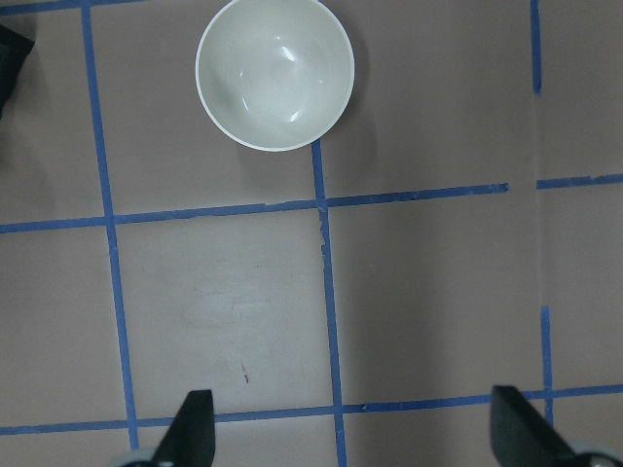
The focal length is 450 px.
The surface at (210, 201) is how far from the camera? Answer: Looks like 50.7 centimeters.
In this photo, does the surface at (257, 224) lie less than 22 centimeters from the point the shot was taken from? Answer: nope
The surface at (339, 440) is how far from the camera? Answer: 52.7 centimeters from the camera.
Find the depth of the surface at (192, 85). Answer: Estimated at 49.8 centimeters.
